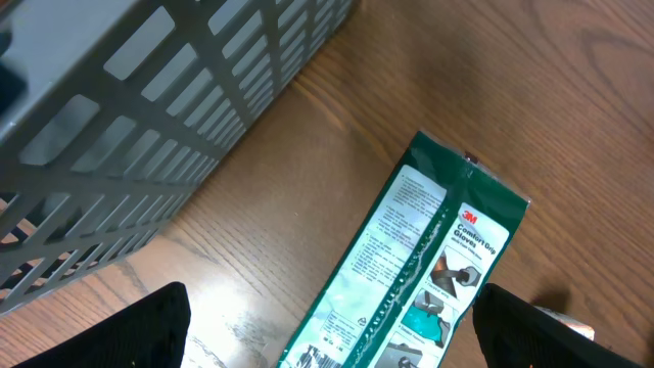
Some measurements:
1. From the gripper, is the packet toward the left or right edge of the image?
right
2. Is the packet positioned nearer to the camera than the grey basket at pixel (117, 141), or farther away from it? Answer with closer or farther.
farther
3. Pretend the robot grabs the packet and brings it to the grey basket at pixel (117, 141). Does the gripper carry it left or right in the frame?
left
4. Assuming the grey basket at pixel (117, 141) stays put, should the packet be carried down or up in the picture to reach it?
up
